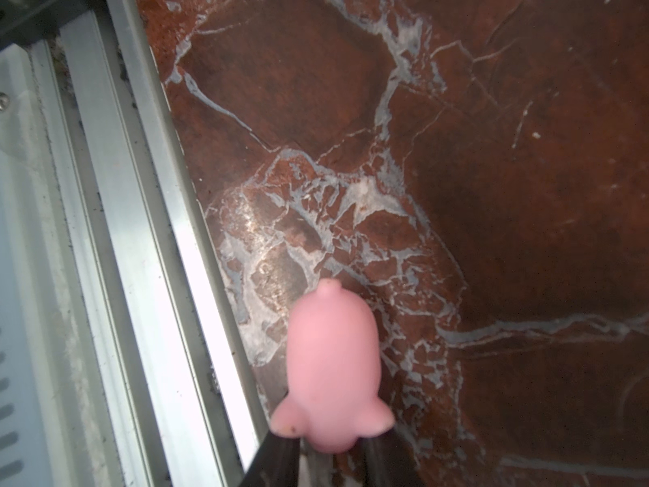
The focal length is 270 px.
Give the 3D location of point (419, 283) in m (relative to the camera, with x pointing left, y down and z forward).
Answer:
(-0.035, 0.014, 0.101)

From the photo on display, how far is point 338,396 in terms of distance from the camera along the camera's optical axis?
0.245ft

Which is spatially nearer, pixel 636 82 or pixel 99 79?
pixel 636 82

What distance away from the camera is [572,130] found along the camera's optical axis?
0.10 metres

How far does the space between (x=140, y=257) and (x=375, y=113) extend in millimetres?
116

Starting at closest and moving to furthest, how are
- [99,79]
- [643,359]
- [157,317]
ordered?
[643,359]
[157,317]
[99,79]

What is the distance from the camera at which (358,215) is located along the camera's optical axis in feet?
0.35

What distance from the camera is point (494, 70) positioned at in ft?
0.35

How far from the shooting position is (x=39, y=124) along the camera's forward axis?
138 millimetres

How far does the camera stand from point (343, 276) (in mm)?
106

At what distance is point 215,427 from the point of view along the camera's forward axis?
4.19 inches

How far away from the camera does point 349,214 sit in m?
0.11

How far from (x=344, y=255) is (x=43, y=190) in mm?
143

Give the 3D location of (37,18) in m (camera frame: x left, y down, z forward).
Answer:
(0.144, -0.106, 0.140)

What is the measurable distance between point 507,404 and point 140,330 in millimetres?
143

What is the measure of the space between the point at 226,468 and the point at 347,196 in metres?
0.11

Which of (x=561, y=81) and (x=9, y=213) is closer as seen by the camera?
(x=561, y=81)

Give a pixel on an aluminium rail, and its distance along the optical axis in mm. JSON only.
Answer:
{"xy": [137, 253], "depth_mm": 122}
